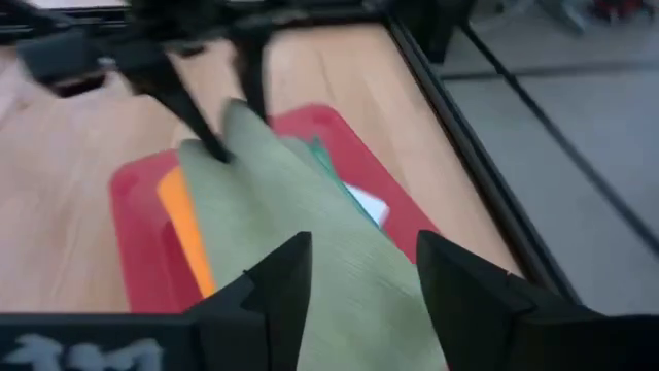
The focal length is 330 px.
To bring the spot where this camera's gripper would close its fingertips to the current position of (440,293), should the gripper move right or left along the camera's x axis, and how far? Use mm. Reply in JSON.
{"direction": "right", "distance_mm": 18}

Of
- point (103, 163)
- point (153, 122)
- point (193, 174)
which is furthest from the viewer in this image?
point (153, 122)

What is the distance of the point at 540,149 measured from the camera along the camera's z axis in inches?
62.25

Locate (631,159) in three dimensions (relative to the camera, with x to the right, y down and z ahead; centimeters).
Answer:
(141.3, -13.2, 154.7)

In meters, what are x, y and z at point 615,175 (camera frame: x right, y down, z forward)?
(1.280, -0.053, 1.482)

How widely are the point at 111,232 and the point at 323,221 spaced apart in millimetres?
211

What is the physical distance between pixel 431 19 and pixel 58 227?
1.889 ft

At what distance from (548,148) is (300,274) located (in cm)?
184.9

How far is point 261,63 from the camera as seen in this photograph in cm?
22.8

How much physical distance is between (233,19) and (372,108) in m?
0.218

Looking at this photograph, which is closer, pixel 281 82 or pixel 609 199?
pixel 281 82

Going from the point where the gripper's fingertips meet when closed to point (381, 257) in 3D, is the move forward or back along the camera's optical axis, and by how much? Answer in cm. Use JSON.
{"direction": "forward", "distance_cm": 6.9}

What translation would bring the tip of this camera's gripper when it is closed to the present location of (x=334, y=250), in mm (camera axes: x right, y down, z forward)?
(-8, 16, 73)

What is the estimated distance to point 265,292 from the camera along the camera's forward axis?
65mm

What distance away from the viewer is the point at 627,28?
2381 mm

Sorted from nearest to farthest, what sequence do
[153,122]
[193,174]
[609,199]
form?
[193,174]
[153,122]
[609,199]

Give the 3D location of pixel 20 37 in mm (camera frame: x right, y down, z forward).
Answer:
(-446, -215, 477)

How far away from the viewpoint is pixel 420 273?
10.1 centimetres

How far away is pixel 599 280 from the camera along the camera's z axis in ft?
3.844

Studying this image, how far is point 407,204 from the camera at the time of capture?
10.26 inches

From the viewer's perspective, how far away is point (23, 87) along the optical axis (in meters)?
0.422

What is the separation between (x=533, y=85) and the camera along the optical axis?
1.917 metres

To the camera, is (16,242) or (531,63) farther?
(531,63)

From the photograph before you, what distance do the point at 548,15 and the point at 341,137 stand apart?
9.906 feet

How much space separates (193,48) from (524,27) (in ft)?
9.239

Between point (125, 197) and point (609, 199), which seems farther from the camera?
point (609, 199)

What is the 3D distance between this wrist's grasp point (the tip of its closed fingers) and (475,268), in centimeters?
4.0
